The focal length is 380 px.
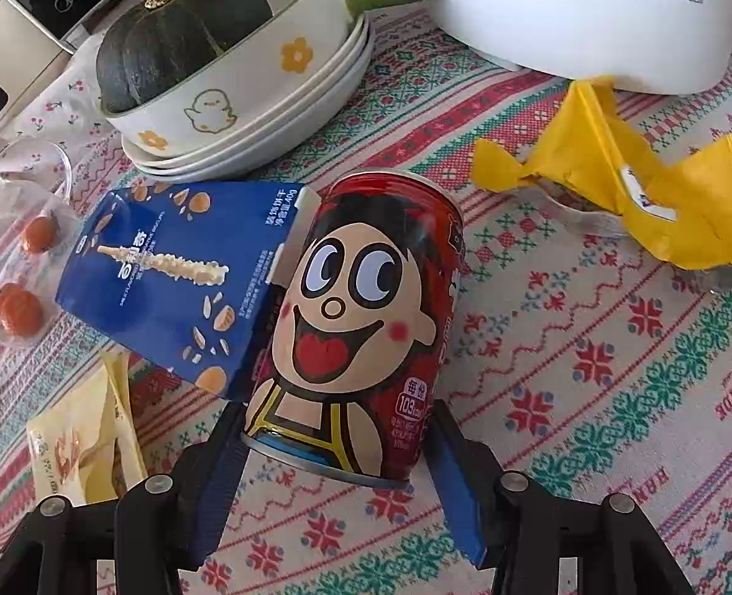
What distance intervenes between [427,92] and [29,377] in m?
0.349

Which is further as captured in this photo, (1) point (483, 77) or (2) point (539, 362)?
(1) point (483, 77)

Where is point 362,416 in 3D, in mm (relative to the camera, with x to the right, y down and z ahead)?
(-1, 28, 88)

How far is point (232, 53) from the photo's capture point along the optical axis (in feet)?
0.418

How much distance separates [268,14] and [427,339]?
169 millimetres

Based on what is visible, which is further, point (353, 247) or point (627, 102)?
point (627, 102)

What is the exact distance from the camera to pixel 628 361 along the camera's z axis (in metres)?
0.110

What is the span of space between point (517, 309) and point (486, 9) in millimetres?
144

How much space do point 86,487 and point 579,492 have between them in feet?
0.720

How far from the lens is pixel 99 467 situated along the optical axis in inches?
5.71

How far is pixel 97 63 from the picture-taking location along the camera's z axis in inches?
5.29

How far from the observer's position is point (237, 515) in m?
0.131

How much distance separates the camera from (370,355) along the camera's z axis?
9.2cm

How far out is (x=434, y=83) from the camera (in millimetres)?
185

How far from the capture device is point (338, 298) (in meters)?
0.096

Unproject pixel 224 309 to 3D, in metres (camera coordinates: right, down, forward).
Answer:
(-0.054, 0.005, 0.140)

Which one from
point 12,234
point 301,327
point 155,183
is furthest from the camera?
point 12,234
